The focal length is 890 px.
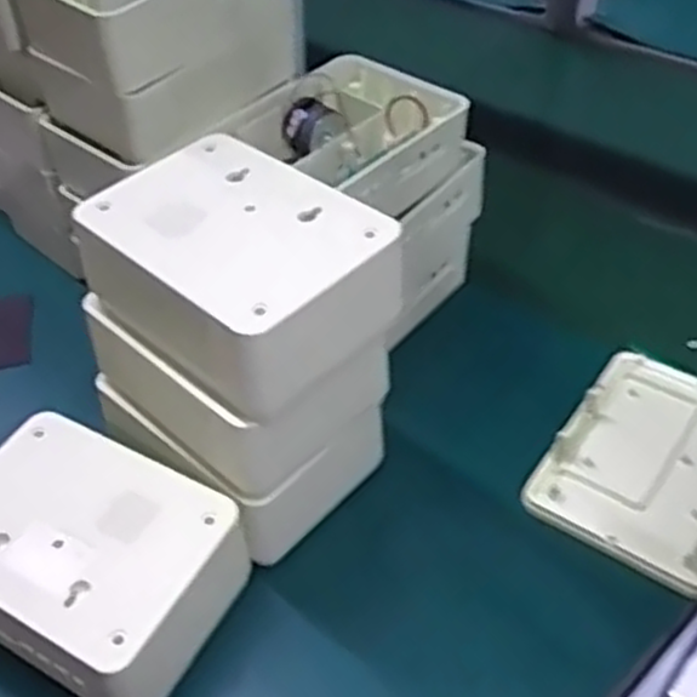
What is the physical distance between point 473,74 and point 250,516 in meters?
0.675

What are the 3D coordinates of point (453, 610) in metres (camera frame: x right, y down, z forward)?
(0.052, 0.132, 0.470)

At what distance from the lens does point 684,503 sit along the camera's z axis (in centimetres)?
49.3

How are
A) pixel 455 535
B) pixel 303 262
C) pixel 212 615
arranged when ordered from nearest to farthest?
1. pixel 303 262
2. pixel 212 615
3. pixel 455 535

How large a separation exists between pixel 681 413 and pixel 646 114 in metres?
0.535

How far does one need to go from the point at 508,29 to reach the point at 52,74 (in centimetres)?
59.2

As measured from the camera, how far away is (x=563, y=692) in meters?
0.438

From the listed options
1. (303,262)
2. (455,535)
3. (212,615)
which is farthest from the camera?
(455,535)

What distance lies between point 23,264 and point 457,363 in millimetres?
338

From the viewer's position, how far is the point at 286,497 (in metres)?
0.463

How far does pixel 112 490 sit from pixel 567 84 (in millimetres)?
731

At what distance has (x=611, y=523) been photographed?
48.8 centimetres

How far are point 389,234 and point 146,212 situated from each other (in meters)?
0.120

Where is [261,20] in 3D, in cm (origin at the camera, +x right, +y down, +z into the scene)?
(-5.2, -19.6, 51.8)

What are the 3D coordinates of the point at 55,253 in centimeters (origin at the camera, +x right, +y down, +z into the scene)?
(-22.9, -7.3, 67.4)

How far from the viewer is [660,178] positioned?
968 millimetres

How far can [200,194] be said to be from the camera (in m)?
0.440

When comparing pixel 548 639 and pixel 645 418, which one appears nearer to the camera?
pixel 548 639

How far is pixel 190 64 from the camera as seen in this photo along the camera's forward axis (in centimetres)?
49.9

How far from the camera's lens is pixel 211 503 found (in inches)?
17.59

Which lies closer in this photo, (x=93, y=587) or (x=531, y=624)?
(x=93, y=587)

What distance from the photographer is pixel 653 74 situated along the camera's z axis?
0.944 m
